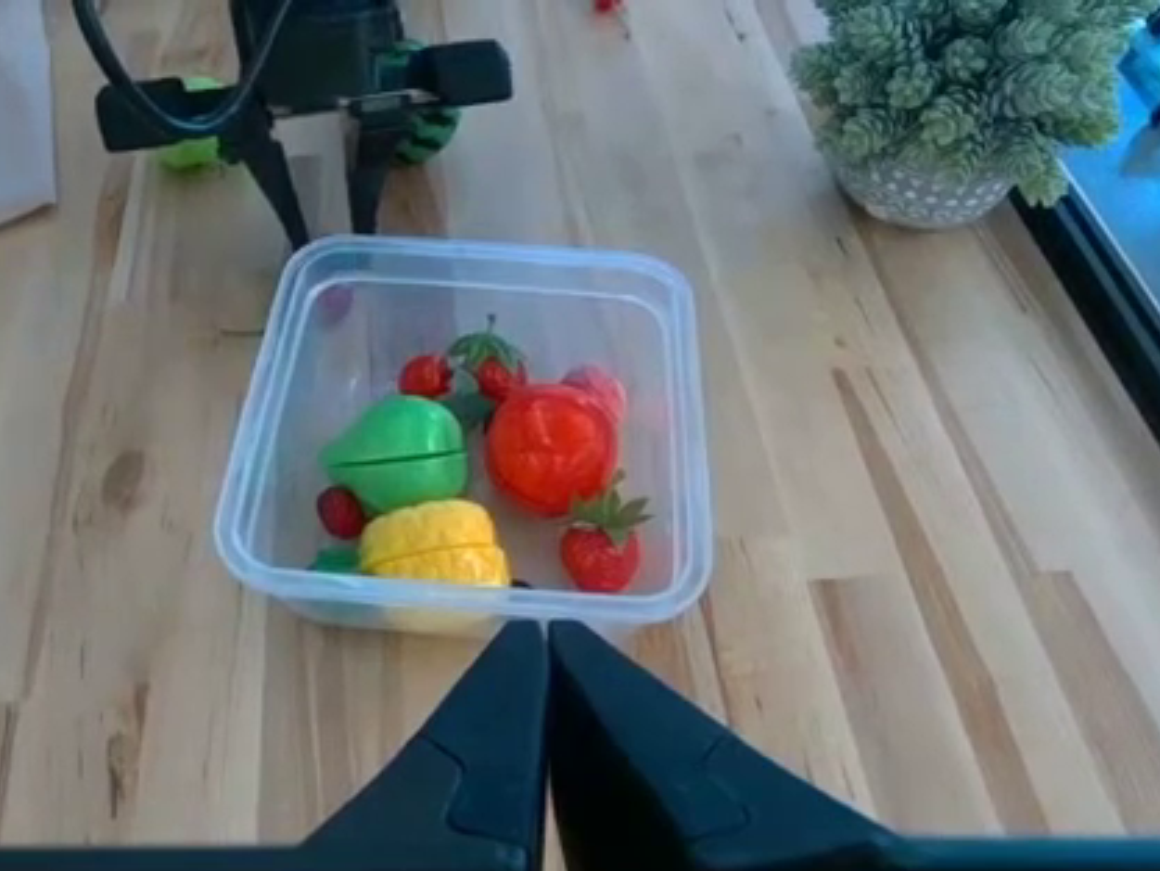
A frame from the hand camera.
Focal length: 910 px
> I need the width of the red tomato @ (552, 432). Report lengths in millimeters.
52 mm
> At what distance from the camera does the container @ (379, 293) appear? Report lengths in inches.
15.6 in
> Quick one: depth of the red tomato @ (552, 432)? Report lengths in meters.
0.361 m
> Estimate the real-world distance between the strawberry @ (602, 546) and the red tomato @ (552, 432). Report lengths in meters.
0.049 m
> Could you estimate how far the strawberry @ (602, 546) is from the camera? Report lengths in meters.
0.357 m
